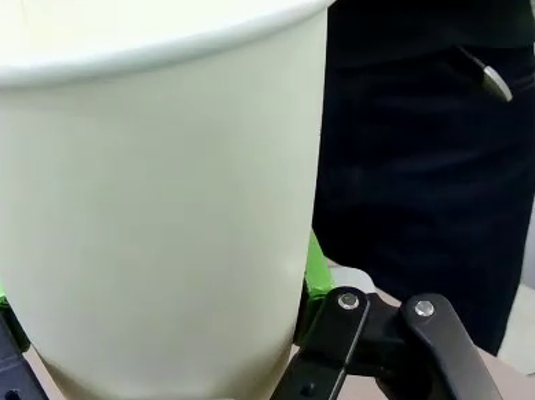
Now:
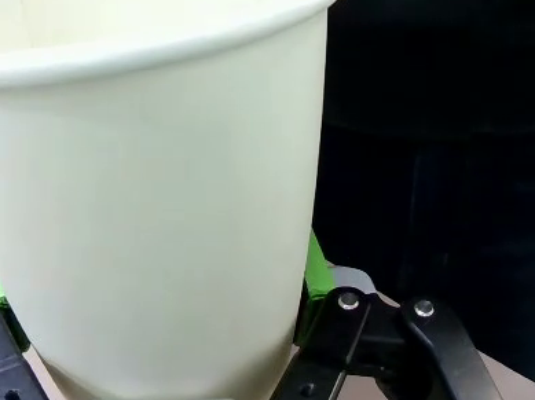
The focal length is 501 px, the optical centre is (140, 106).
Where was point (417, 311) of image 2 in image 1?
on the gripper
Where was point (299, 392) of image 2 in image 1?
on the gripper
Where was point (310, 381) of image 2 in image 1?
on the gripper
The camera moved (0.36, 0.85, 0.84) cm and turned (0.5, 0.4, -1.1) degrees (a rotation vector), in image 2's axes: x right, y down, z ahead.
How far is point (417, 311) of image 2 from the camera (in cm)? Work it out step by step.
In image 1: it moves with the camera, so can't triangulate
Depth ≈ 8.6 cm
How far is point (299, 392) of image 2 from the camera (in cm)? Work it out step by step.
In image 1: it moves with the camera, so can't triangulate
Depth ≈ 7.3 cm
